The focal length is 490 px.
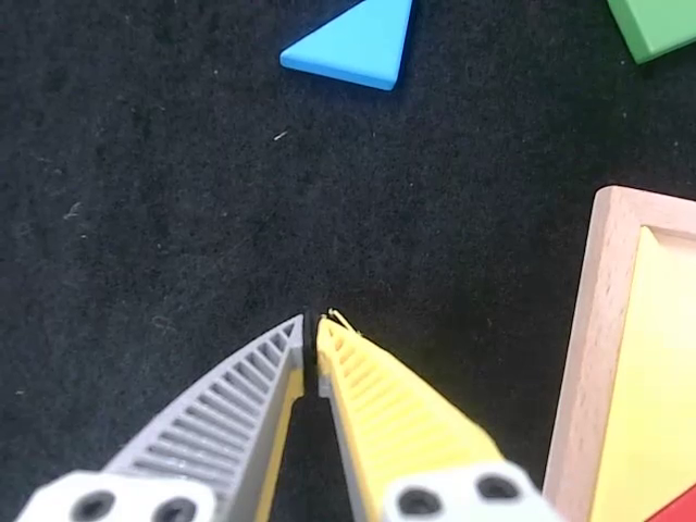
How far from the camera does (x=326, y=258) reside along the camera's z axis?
0.142 metres

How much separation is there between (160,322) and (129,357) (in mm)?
12

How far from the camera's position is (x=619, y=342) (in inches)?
5.44

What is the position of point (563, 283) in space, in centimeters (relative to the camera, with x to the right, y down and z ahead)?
(6.7, 0.8, 14.6)

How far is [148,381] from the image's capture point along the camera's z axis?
138 millimetres

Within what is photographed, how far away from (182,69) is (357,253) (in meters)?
0.073

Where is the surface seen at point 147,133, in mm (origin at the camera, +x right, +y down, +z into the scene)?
(-54, -34, 141)

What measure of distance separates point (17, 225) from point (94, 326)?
0.035m

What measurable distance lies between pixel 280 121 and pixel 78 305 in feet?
0.250

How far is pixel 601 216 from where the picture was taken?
0.469 ft

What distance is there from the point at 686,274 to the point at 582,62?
6.9 centimetres

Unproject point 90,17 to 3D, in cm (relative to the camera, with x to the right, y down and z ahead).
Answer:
(-7.0, -6.8, 14.2)

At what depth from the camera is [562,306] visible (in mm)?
145

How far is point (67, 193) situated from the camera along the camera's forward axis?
0.456 ft

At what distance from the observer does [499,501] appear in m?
0.071

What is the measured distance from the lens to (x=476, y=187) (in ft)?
0.478

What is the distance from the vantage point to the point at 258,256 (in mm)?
141

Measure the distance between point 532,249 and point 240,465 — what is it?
104 mm
